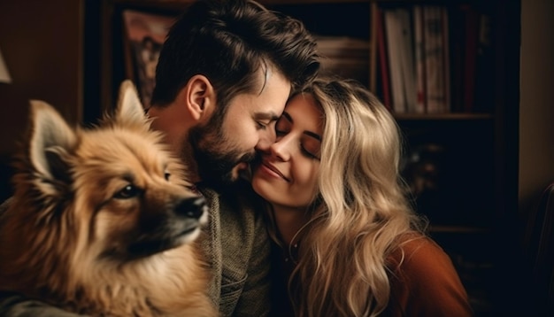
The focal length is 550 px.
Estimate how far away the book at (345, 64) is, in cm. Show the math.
Opposite edges: (317, 52), (369, 52)
Physical size ≈ 25.3 cm
Size in the image = 369 - 317 = 52 px
Depth = focal length * physical size / size in the image = 550 * 25.3 / 52 = 267.6 cm
